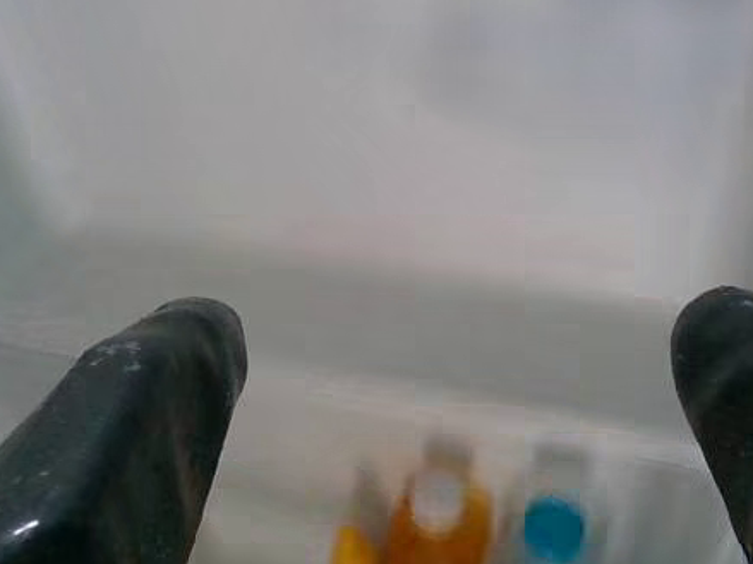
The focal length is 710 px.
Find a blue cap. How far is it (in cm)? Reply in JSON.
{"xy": [554, 520], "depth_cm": 34.3}
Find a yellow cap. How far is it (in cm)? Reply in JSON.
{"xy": [355, 563], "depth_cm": 43.3}
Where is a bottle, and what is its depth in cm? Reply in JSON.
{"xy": [439, 532], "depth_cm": 39.8}
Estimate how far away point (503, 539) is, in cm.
40.0
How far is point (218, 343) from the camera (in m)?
0.093
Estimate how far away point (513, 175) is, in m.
0.261
